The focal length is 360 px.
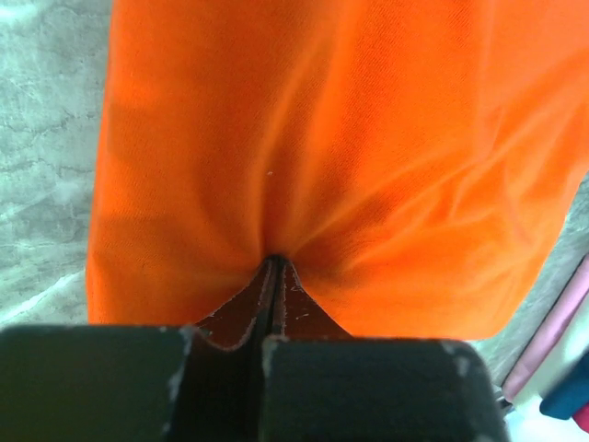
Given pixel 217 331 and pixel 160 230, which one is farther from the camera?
pixel 160 230

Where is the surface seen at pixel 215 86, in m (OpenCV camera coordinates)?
(-0.022, -0.040, 0.103)

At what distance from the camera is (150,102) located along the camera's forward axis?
99 millimetres

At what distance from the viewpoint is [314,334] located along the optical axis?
0.077 meters

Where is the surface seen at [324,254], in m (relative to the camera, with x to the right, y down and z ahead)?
(0.012, 0.012, 0.144)

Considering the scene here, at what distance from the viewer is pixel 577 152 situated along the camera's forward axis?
0.186 meters

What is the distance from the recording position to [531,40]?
0.140 metres

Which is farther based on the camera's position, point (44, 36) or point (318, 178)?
point (318, 178)

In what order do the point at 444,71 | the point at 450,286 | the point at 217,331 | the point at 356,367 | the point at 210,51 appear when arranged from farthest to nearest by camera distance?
1. the point at 450,286
2. the point at 444,71
3. the point at 210,51
4. the point at 217,331
5. the point at 356,367

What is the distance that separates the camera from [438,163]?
0.461 feet

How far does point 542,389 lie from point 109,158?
0.488 m

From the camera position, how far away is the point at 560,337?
1.260 ft

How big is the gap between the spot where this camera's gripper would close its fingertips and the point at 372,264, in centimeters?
4.1

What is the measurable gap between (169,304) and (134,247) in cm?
2.6

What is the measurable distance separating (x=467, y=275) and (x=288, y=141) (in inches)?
4.67

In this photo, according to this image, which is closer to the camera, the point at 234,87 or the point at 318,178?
the point at 234,87

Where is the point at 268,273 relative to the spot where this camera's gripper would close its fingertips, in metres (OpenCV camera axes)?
(-0.002, -0.001, -0.028)

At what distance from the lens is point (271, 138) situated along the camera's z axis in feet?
0.376

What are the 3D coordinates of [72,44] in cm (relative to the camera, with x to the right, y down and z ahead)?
(-5.5, -4.4, 8.8)

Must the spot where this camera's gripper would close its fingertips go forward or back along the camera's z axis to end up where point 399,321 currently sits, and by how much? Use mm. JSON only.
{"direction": "forward", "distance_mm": 30}

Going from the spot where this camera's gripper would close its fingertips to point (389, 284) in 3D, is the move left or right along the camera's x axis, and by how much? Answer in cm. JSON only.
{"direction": "right", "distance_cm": 4.9}

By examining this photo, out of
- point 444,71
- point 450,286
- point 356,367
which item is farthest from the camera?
point 450,286

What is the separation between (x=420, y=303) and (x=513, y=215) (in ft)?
0.215

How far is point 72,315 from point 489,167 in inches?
7.09

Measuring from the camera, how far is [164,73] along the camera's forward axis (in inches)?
3.81

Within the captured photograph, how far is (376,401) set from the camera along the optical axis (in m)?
0.030
